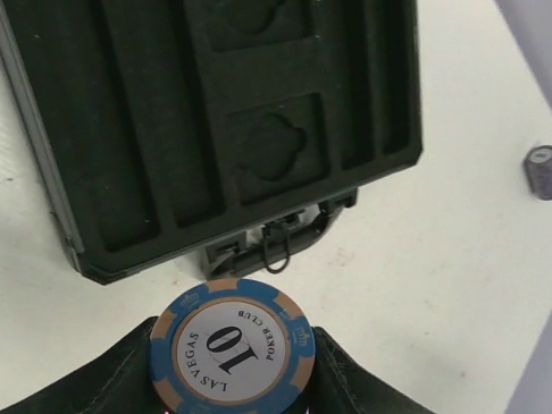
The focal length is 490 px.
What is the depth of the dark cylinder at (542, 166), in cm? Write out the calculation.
Physical size ≈ 7.8 cm
Edge pixels: (537, 146), (551, 200)
Size in the image = √((551 - 537)² + (200 - 146)²) = 56 px
Depth = focal length · physical size / size in the image = 490 · 7.8 / 56 = 68.2 cm
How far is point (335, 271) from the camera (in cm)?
51.2
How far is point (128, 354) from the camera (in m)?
0.110
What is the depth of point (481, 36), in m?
0.554
